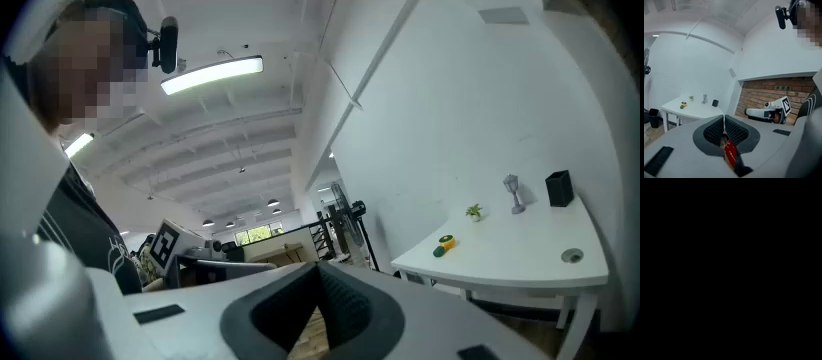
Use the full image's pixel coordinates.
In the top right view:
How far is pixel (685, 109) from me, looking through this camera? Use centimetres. 46.3 cm
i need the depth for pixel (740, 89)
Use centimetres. 120.3 cm
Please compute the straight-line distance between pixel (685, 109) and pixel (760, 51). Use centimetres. 141.7 cm
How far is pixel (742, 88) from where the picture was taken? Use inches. 47.4 in
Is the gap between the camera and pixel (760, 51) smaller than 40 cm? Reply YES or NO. NO
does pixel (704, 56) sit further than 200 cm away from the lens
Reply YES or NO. NO
